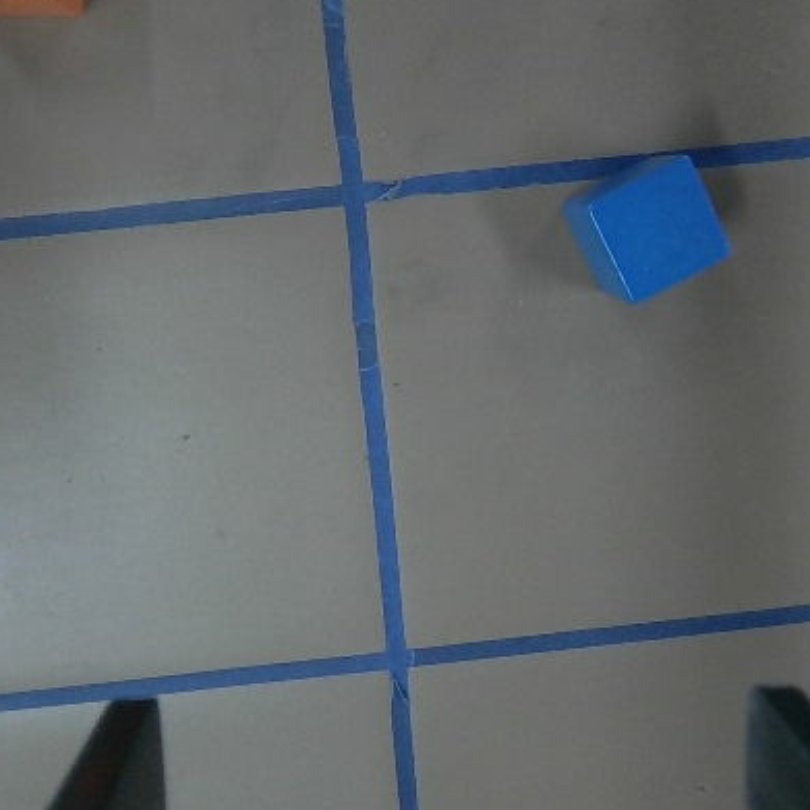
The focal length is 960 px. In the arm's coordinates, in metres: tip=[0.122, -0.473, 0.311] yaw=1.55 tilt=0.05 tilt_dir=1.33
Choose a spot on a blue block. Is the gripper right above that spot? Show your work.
Blue block: at (647, 226)
Spot straight below the gripper: (376, 413)
Error right in the picture ≈ 0.116 m
Error up in the picture ≈ 0.087 m
Picture right, in the arm's axes = (cos(yaw), sin(yaw)) = (cos(1.55), sin(1.55)) = (0.021, 1.000)
Picture up, in the arm's axes = (-sin(yaw), cos(yaw)) = (-1.000, 0.021)
Move = error right * picture right + error up * picture up = 0.116 * (0.021, 1.000) + 0.087 * (-1.000, 0.021) = (-0.085, 0.118) m
New position = tip + move = (0.122, -0.473) + (-0.085, 0.118) = (0.037, -0.355) m
Distance to move = sqrt((-0.085)^2 + 0.118^2) = 0.145 m
Lined up (within 0.02 m)? 0.145 >= 0.02, so no
